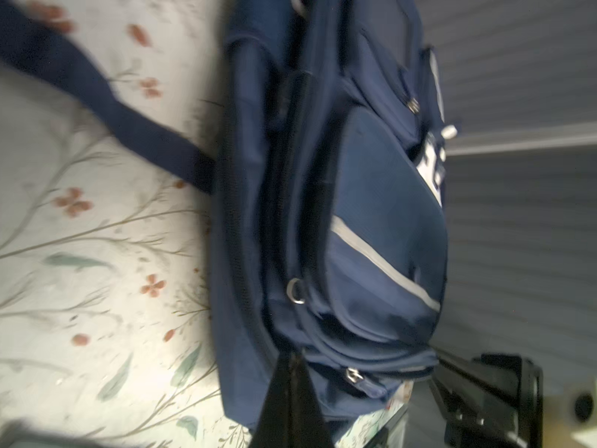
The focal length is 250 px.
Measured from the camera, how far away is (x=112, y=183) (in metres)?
0.14

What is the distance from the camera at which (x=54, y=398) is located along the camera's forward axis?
123 millimetres

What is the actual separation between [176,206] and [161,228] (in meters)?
0.02

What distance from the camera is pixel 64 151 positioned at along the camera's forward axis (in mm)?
120

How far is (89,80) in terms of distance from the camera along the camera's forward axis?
12.3cm

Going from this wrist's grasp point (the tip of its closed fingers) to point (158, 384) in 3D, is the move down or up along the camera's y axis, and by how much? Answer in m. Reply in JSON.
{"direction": "down", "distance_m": 0.050}

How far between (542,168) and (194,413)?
91.8 centimetres

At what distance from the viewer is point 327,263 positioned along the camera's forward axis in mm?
146

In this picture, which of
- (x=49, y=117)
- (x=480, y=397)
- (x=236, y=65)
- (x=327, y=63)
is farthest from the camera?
(x=480, y=397)

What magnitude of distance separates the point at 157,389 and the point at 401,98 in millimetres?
302

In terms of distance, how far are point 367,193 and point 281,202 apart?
6.8 centimetres

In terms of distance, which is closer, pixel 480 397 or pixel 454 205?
pixel 480 397

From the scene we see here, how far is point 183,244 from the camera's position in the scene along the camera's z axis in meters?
0.17

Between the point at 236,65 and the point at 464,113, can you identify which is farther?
the point at 464,113

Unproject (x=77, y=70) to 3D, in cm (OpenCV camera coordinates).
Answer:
(-10.9, -7.0, 11.8)

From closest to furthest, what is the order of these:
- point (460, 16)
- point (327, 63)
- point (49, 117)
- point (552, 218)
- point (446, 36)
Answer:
point (49, 117) < point (327, 63) < point (460, 16) < point (446, 36) < point (552, 218)

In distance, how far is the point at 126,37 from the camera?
0.14 meters

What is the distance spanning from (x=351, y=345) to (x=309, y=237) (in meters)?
0.07

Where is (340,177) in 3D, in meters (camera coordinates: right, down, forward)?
(0.026, -0.027, 0.161)

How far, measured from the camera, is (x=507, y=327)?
66.3 cm

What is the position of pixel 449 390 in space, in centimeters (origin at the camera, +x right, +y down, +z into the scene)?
(14.6, 15.1, 25.0)

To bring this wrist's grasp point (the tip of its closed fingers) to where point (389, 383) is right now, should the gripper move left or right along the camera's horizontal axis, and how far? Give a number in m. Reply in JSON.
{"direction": "right", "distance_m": 0.072}

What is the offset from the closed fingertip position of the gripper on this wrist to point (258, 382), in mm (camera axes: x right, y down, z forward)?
(-21, 43, 64)

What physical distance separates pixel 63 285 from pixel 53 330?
21 millimetres

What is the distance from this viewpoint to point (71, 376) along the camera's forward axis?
12.8 centimetres

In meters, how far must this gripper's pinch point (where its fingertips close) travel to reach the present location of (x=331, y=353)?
0.07

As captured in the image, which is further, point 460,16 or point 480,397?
point 460,16
